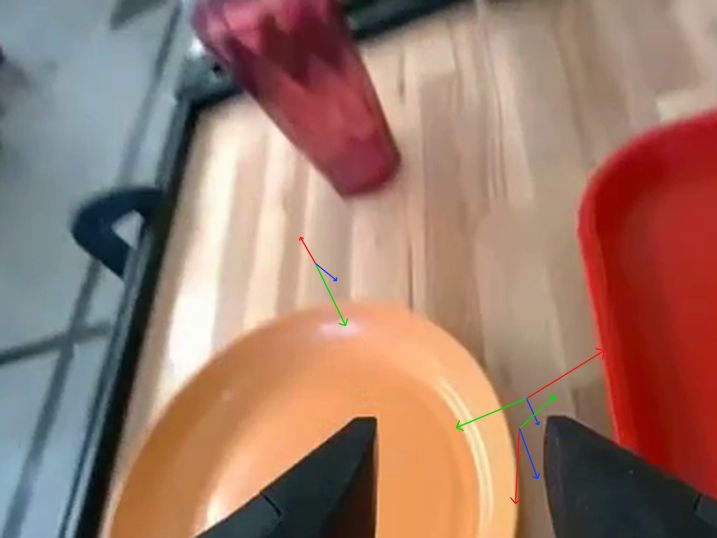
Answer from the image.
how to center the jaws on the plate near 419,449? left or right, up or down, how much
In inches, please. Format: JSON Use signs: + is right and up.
{"right_in": -0.3, "up_in": -4.7}
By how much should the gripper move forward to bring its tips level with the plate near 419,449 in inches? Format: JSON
{"result_in": 8.1}
